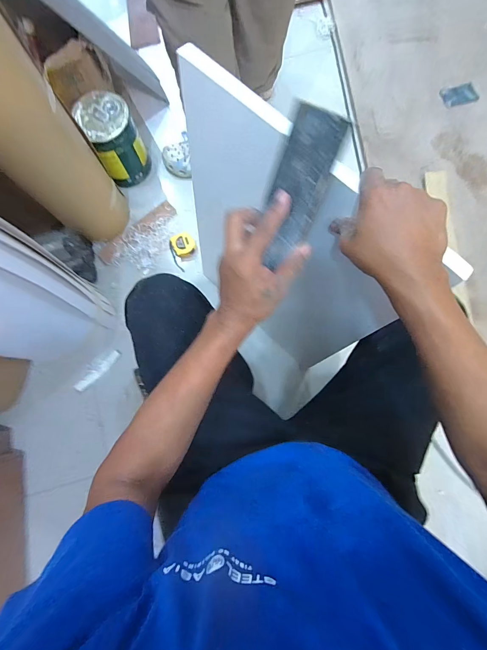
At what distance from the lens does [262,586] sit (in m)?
0.226

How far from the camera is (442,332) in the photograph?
0.942ft

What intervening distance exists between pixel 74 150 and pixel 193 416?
2.332ft

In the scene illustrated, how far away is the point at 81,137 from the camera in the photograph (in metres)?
0.742

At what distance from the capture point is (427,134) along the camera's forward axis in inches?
39.38

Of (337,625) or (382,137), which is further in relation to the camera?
(382,137)

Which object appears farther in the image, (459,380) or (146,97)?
(146,97)

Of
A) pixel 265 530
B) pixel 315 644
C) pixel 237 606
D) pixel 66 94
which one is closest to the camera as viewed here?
pixel 315 644

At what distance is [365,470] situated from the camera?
393 millimetres

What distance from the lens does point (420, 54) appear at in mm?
1083

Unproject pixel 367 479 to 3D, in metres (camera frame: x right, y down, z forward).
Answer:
(0.148, 0.184, 0.369)

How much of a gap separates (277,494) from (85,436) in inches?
28.04

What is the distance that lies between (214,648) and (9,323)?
2.117 ft

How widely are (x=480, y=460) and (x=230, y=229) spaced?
0.356 metres

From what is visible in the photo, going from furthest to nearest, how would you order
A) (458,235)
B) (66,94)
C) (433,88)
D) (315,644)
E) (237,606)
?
1. (433,88)
2. (458,235)
3. (66,94)
4. (237,606)
5. (315,644)

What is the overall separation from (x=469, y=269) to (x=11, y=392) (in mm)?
1037

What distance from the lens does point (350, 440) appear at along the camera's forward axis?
1.596ft

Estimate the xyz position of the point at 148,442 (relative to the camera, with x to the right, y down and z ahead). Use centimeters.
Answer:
(-11.2, 13.8, 36.2)

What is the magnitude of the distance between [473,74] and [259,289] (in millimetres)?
1367

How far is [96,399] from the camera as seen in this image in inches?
34.86

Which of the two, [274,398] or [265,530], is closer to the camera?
[265,530]

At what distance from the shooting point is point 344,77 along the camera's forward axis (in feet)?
3.559

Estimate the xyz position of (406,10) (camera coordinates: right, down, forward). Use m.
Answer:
(0.610, -1.175, 1.153)
